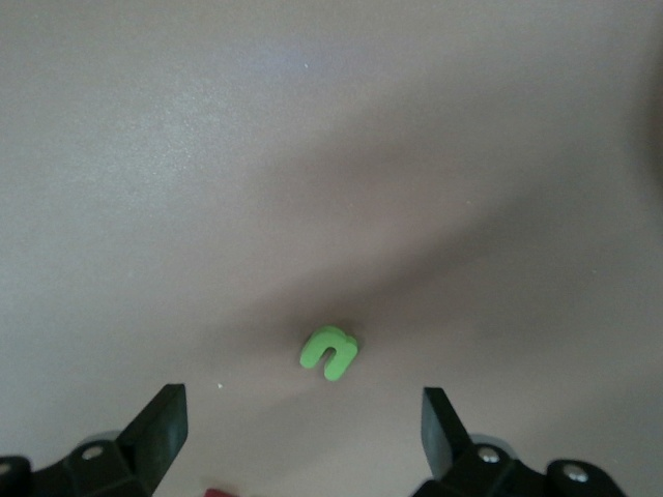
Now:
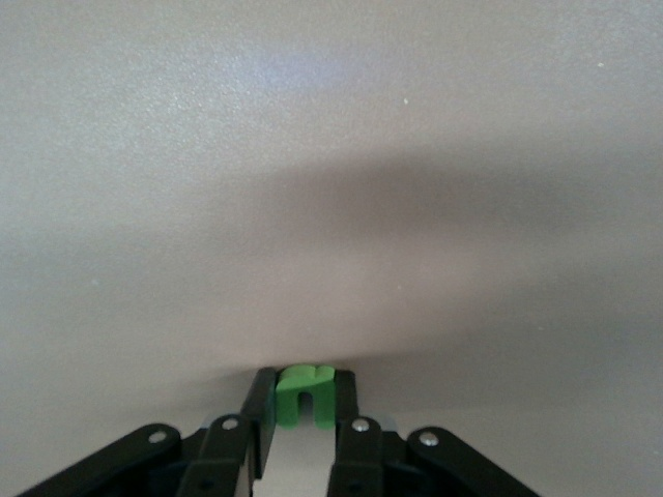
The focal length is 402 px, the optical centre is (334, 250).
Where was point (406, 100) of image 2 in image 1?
[307, 65]
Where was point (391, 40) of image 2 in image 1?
[280, 26]
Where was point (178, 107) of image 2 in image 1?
[148, 126]
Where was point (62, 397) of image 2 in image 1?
[135, 372]
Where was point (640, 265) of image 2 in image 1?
[525, 129]
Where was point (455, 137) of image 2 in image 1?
[351, 79]
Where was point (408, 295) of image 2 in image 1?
[360, 209]
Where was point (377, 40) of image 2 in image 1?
[271, 29]
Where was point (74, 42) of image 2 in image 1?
[61, 105]
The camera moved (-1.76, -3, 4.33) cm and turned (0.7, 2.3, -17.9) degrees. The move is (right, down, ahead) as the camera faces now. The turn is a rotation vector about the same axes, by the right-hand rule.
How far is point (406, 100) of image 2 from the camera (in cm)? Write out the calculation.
Same point in image 1: (307, 65)
Lens distortion: small
With the camera's turn undone = (307, 65) rotated by (-0.7, -2.3, 17.9) degrees = (348, 69)
Parallax in x = 348 - 406 = -58 px
Pixels from centre = 348 - 334 = 14 px
Depth = (focal length * move right - pixels from centre * move ahead) / parallax = (402 * (-1.76) - 14 * 4.33) / (-58) = (-707.52 - 60.62) / (-58) = -768.14 / (-58) = 13.2 cm
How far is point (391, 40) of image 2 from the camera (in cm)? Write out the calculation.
Same point in image 1: (280, 26)
Lens distortion: small
With the camera's turn undone = (280, 26) rotated by (-0.7, -2.3, 17.9) degrees = (335, 24)
Parallax in x = 335 - 391 = -56 px
Pixels from centre = 335 - 334 = 1 px
Depth = (focal length * move right - pixels from centre * move ahead) / parallax = (402 * (-1.76) - 1 * 4.33) / (-56) = (-707.52 - 4.33) / (-56) = -711.85 / (-56) = 12.7 cm
